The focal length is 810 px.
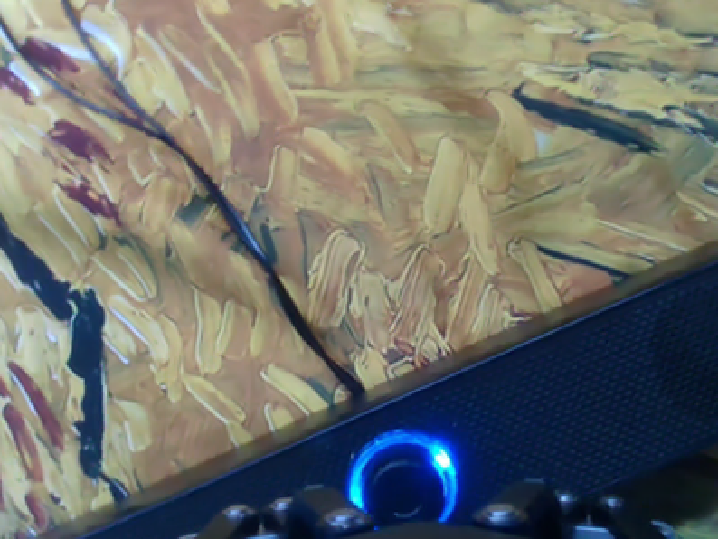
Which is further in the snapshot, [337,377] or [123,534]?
[337,377]

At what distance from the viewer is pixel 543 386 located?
0.270 metres

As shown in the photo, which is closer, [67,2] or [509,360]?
[509,360]

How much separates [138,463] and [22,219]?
0.107m

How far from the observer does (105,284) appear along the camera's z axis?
0.337 meters

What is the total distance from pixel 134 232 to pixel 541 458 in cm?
18.1

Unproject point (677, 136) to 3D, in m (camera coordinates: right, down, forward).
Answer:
(0.129, -0.054, 0.321)

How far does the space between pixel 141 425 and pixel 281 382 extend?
0.057 m

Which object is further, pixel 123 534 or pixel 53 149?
pixel 53 149

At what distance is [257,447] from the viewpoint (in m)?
0.296

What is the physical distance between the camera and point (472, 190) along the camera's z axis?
32.6 cm

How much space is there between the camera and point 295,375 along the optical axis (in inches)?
13.02

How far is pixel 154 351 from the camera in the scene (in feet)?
1.096

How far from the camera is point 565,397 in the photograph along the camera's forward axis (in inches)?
10.63

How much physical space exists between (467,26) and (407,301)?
0.114 m

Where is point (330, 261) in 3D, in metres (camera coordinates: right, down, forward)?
(-0.012, -0.003, 0.331)

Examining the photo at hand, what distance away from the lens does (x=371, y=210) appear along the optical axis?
33.1 centimetres

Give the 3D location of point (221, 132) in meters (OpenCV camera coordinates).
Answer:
(-0.055, -0.055, 0.336)

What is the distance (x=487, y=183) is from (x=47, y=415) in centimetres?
19.7

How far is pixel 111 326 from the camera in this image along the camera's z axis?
1.105 feet

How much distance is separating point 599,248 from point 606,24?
0.091 m
